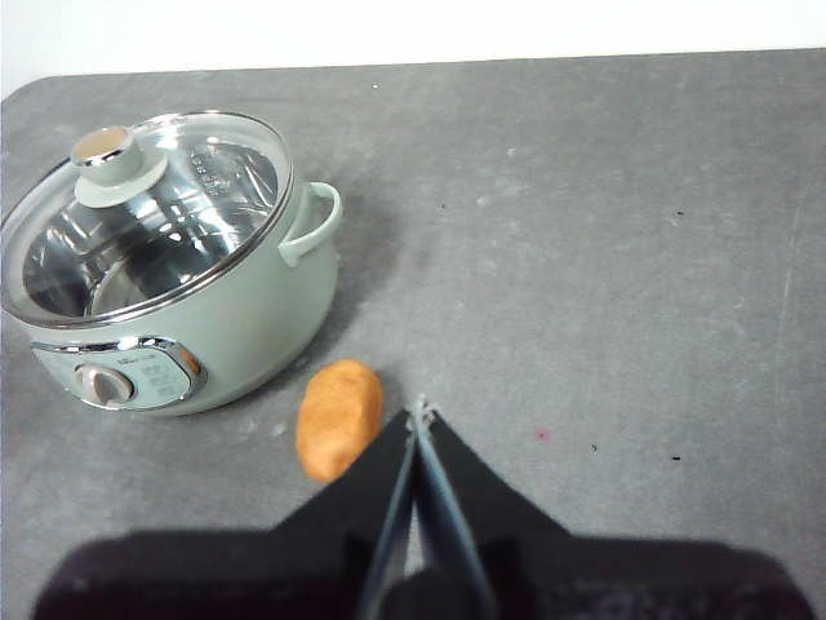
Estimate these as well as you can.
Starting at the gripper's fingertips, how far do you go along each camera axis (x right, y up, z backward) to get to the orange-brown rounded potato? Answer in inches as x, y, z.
(-2.2, -1.8, -10.4)
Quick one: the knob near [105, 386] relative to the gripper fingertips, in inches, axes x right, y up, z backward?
(-8.8, -1.2, -10.9)
